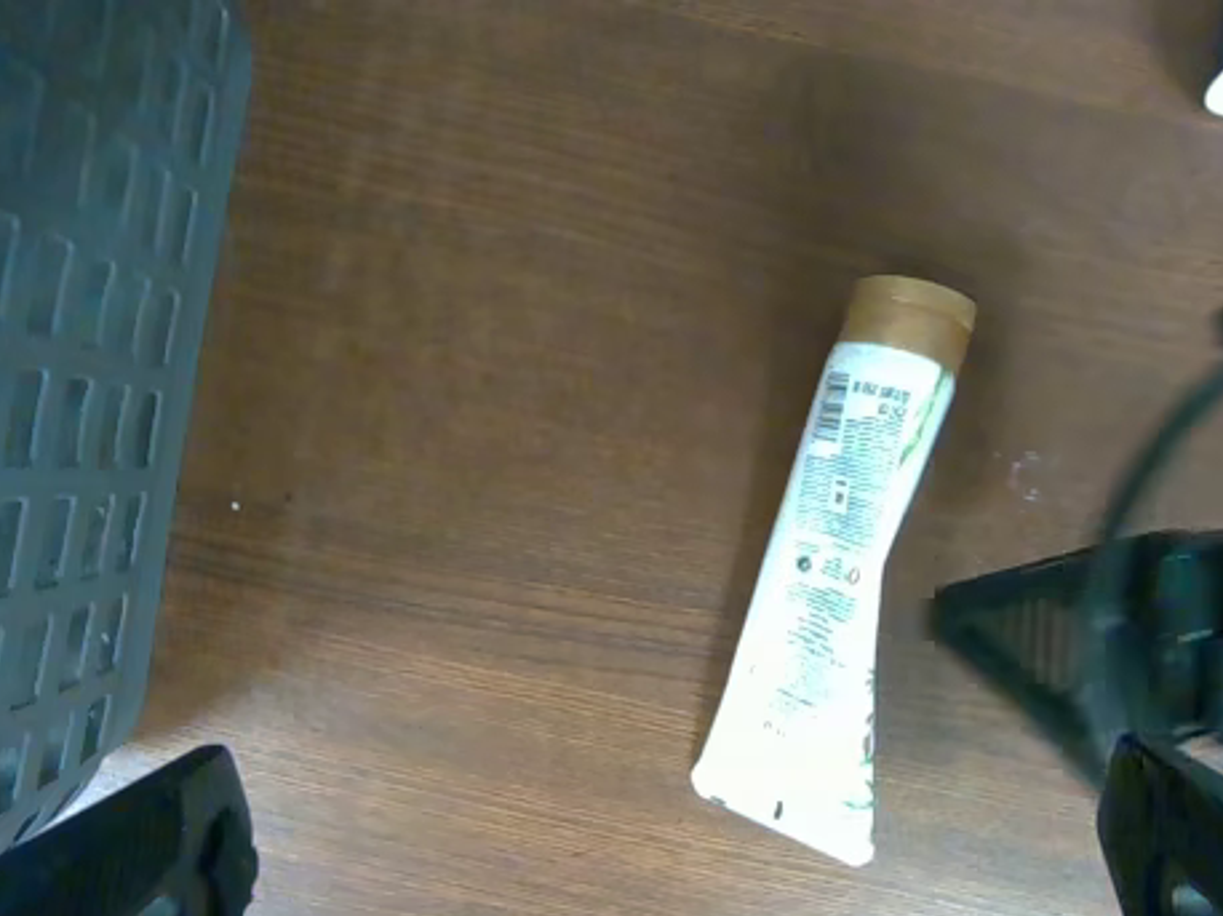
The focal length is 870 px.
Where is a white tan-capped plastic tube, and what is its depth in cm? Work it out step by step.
Pixel: (789, 751)
Edges: (779, 831), (885, 278)
Size in pixels = sqrt((885 - 779)^2 + (831 - 278)^2) = 563 px
True size: about 21.1 cm
Depth = focal length * true size / size in pixels = 870 * 21.1 / 563 = 32.6 cm
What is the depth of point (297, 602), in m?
0.352
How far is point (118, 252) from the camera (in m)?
0.270
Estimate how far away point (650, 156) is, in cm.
35.8
